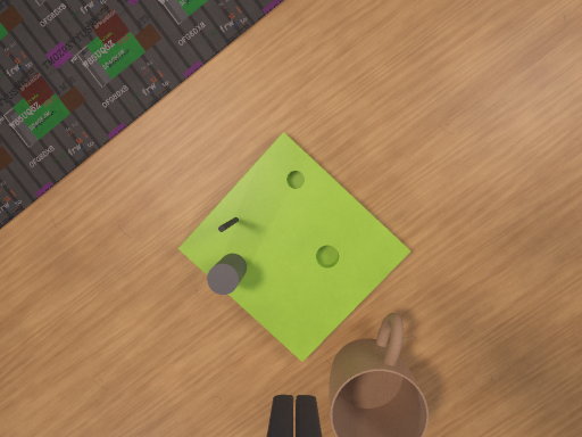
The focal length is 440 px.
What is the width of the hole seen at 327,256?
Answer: Approximately 2.0 cm.
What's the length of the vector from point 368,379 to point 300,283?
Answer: Approximately 11.3 cm.
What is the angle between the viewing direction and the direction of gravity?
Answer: Approximately 6 degrees.
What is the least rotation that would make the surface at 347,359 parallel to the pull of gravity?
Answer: Approximately 3 degrees.
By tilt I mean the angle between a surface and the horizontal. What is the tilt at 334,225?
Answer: Approximately 0 degrees.
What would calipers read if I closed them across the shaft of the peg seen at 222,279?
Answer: Approximately 2.5 cm.
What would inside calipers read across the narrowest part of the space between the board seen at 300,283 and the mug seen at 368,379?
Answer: Approximately 2.0 cm.
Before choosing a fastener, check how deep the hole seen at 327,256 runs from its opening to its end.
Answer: Approximately 1.4 cm.
